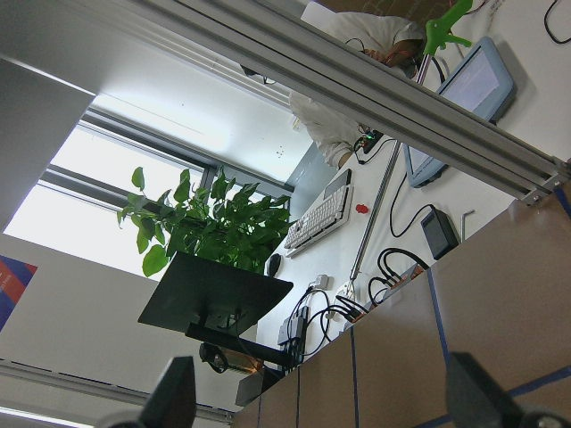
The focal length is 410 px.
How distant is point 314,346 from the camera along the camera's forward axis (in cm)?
114.6

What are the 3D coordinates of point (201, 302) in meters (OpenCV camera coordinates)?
(-0.242, 0.250, 1.168)

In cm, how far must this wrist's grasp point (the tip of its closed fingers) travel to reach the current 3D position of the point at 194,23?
36.3

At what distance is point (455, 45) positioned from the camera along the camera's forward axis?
3.384ft

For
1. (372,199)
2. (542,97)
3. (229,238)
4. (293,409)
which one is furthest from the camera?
(229,238)

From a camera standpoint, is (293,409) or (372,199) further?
(372,199)

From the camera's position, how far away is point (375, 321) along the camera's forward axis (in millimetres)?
800

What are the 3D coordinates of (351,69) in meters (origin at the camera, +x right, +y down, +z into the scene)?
(0.068, -0.151, 0.436)

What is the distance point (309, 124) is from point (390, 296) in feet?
3.413

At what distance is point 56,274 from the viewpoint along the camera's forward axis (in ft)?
8.291

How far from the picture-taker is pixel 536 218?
0.545 metres

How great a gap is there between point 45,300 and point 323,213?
6.282 feet

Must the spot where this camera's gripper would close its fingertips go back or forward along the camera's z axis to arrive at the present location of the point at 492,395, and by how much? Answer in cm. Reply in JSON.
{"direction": "back", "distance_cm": 4.5}

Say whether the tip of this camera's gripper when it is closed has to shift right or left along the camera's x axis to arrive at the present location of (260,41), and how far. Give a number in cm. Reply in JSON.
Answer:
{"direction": "left", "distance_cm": 3.8}

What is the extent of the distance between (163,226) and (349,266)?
2255mm

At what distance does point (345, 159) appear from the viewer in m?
1.652

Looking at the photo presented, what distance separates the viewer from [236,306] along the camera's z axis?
1.174 m

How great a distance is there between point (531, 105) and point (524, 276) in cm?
35.9

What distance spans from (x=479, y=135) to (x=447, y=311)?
287mm

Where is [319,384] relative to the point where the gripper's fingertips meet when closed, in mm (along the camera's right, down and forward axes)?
(59, 317, 749)

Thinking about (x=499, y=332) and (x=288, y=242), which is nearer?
(x=499, y=332)

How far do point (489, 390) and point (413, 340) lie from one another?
0.606 meters

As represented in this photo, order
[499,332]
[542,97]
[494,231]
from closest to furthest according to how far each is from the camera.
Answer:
1. [499,332]
2. [494,231]
3. [542,97]

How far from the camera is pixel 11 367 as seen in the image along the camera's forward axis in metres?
1.225

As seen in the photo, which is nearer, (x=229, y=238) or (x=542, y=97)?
(x=542, y=97)

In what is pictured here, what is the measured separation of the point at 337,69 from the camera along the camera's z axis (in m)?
0.436

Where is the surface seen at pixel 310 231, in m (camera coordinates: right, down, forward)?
(0.077, 0.059, 1.407)
